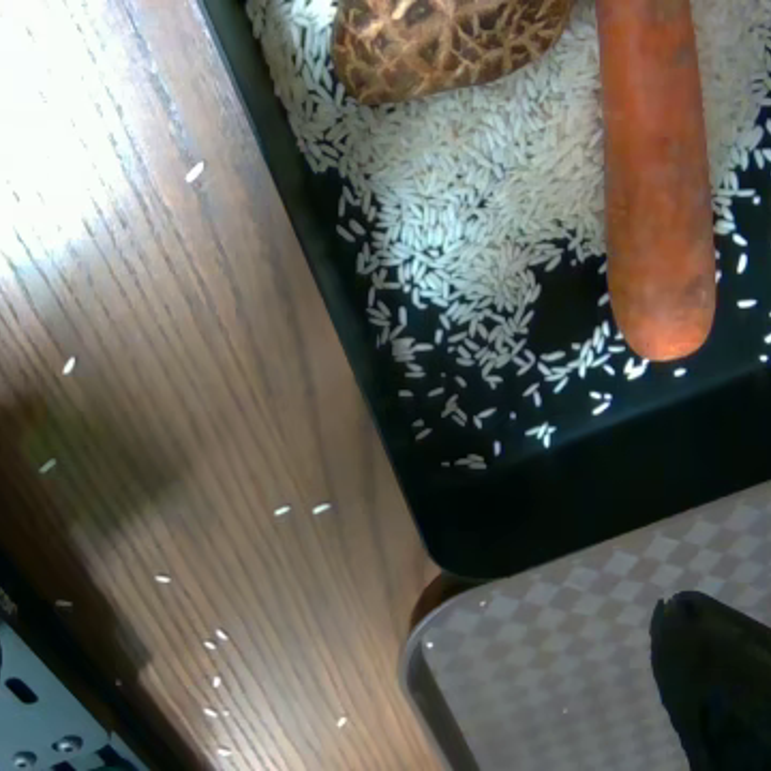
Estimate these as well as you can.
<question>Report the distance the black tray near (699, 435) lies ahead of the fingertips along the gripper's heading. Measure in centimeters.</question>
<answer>14.2</answer>
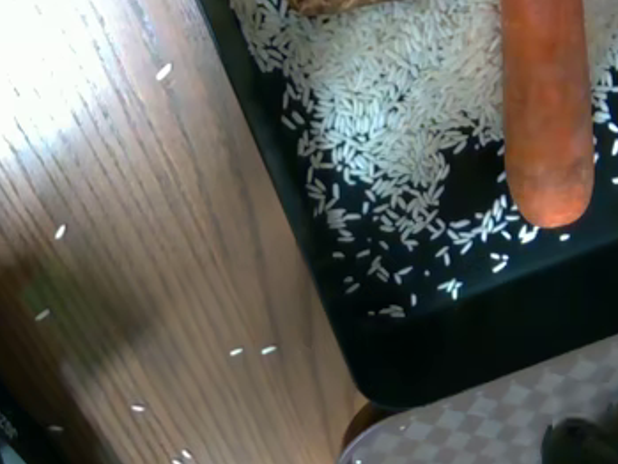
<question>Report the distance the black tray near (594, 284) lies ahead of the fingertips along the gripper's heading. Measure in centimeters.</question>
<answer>14.0</answer>
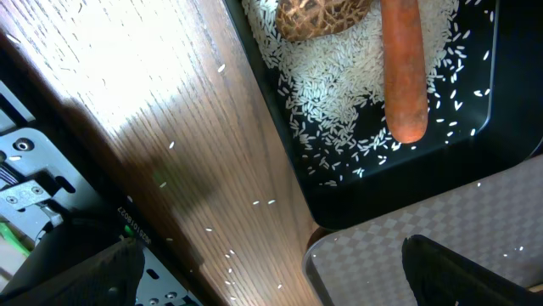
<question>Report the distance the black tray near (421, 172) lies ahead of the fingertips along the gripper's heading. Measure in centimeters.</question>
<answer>14.2</answer>
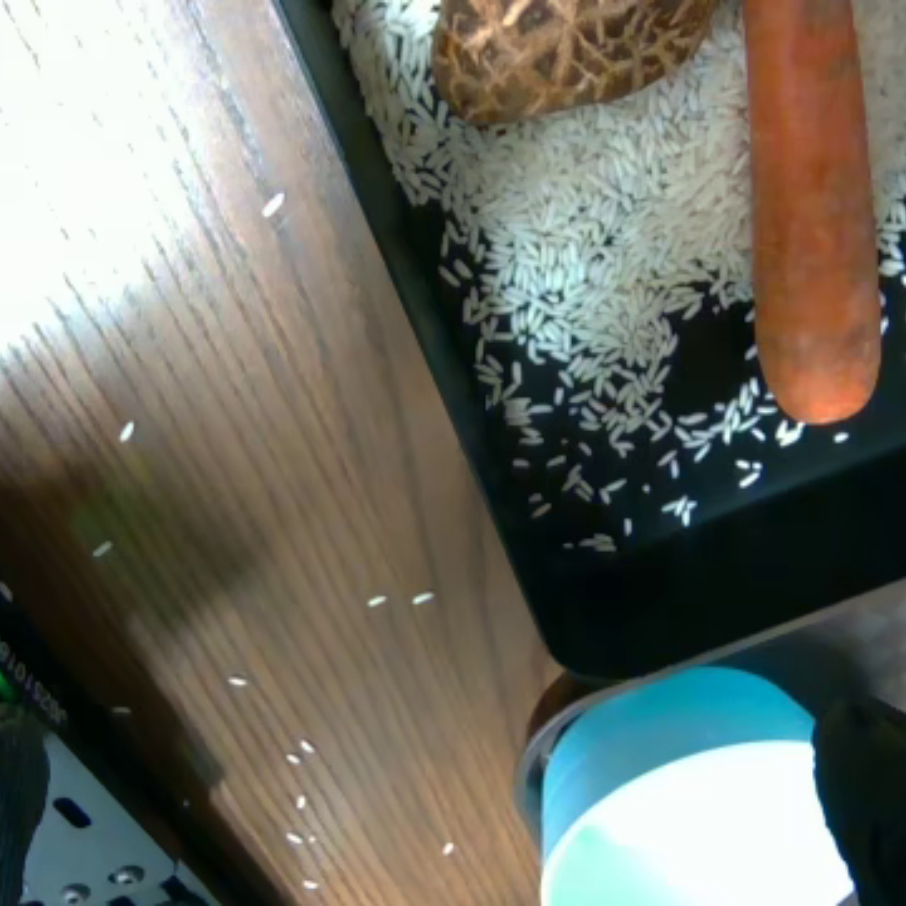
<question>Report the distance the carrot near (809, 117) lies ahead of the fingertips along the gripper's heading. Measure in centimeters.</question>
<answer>11.3</answer>
